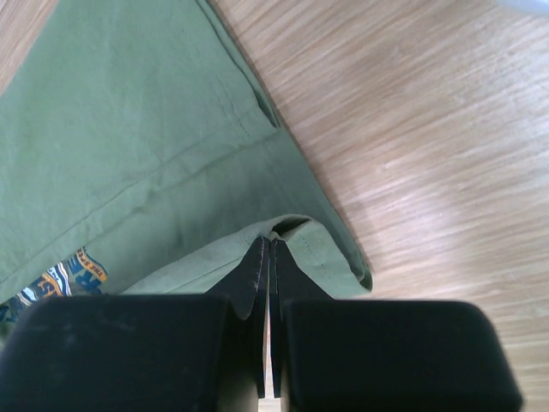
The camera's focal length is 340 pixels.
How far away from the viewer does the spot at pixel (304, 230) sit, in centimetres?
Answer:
It's 20.6 cm away.
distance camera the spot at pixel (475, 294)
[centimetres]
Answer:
Estimated at 20.4 cm.
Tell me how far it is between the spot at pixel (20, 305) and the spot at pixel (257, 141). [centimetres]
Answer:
approx 41.0 cm
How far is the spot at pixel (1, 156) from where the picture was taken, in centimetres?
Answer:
Its depth is about 30.5 cm.
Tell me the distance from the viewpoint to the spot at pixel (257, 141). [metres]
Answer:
That's 0.207 m.
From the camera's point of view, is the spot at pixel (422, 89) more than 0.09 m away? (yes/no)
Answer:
Yes.
